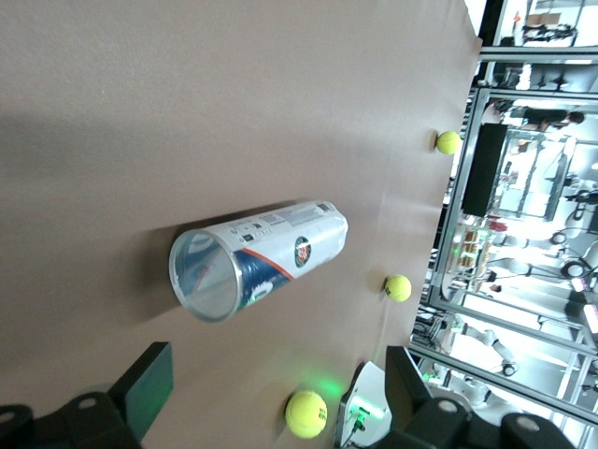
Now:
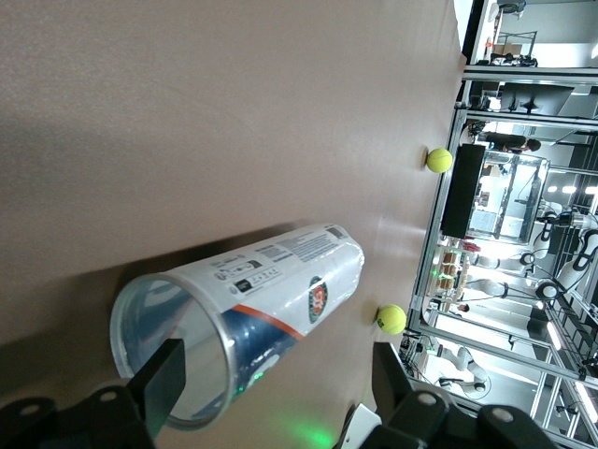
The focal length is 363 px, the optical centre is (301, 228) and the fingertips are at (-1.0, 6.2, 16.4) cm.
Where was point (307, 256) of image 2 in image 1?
[296, 223]
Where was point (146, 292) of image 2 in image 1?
[190, 242]
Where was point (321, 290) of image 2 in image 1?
[306, 246]
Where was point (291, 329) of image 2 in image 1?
[282, 269]
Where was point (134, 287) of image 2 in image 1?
[183, 238]
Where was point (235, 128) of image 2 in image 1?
[241, 122]
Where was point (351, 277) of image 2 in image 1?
[335, 240]
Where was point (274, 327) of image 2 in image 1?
[268, 265]
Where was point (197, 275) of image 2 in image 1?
[220, 230]
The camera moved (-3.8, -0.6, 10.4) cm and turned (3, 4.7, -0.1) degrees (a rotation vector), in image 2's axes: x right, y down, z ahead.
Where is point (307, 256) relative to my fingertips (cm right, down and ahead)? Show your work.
In image 1: (296, 223)
Lens distortion: small
With the camera's turn undone = (296, 223) rotated by (-3, -4.7, 0.1) degrees = (266, 242)
Shift in x = 266 − 307 = -41 px
Pixels from centre = 266 − 301 = -35 px
Depth = (focal length × move right − pixels from centre × move ahead) / shift = (363 × (-3.8) − (-35) × 10.4) / (-41) = (-1379.4 − (-364)) / (-41) = -1015.4 / (-41) = 24.8 cm
Right of the camera = (x − centre x) × depth / focal length = (307 − 301) × 24.8 / 363 = 0.4 cm
Down from the camera = (y − centre y) × depth / focal length = (256 − 228) × 24.8 / 363 = 1.9 cm
Offset = (right, down, depth) − fingertips = (0.4, 1.9, 24.8) − (-1.0, 6.2, 16.4) = (1.4, -4.3, 8.4) cm
Would the fingertips close on that exact spot? no
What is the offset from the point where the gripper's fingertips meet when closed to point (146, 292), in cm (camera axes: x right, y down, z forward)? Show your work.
In image 1: (190, 242)
Lens distortion: small
With the camera's turn undone = (190, 242) rotated by (-3, -4.7, 0.1) degrees = (156, 262)
Shift in y = 262 − 292 = -30 px
Pixels from centre = 262 − 228 = 34 px
Depth = (focal length × move down − pixels from centre × move ahead) / shift = (363 × (-0.6) − 34 × 10.4) / (-30) = (-217.8 − 353.6) / (-30) = -571.4 / (-30) = 19.0 cm
Right of the camera = (x − centre x) × depth / focal length = (146 − 301) × 19.0 / 363 = -8.1 cm
Down from the camera = (y − centre y) × depth / focal length = (292 − 228) × 19.0 / 363 = 3.3 cm
Offset = (right, down, depth) − fingertips = (-8.1, 3.3, 19.0) − (-1.0, 6.2, 16.4) = (-7.1, -2.9, 2.6) cm
Would the fingertips close on that exact spot? no
